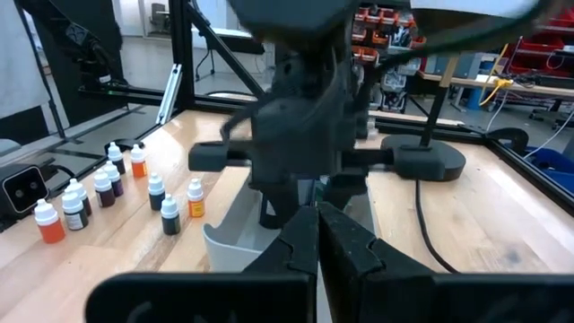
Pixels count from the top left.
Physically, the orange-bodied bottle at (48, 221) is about two inches in length.
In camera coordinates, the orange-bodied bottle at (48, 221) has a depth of twelve inches.
